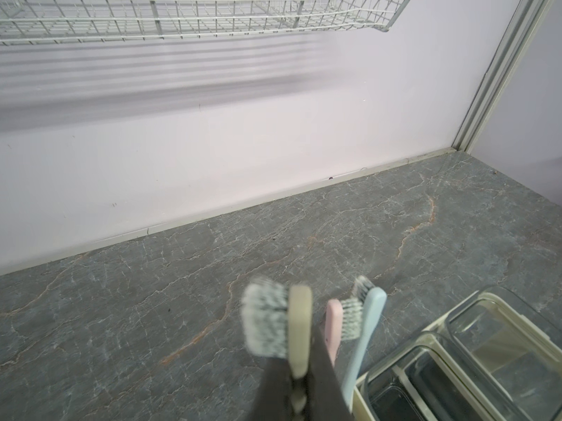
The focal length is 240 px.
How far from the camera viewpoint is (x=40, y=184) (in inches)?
12.98

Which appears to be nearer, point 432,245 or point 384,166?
point 432,245

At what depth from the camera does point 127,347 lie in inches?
10.73

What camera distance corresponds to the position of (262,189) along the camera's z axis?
0.467m

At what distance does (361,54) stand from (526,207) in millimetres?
407

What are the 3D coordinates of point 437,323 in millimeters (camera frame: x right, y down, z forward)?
(125, 84, 184)

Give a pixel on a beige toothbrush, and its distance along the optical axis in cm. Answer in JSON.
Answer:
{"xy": [300, 320], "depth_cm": 6.8}

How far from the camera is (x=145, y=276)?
0.335 m

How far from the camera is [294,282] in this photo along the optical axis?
324 millimetres

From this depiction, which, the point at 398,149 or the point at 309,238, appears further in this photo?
the point at 398,149

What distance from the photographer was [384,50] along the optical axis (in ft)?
1.310

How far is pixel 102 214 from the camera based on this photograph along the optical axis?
0.383m

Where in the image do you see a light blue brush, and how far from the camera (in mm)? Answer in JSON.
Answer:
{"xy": [370, 316], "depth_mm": 118}

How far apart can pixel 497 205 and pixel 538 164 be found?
0.588 feet

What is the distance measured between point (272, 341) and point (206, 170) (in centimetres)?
36.7

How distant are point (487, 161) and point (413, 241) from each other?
1.325ft

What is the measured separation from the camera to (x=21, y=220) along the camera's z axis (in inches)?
13.63

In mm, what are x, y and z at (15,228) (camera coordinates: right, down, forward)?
(-370, 24, 349)

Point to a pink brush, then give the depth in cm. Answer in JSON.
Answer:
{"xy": [333, 324], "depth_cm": 11.5}

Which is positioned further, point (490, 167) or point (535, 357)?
point (490, 167)
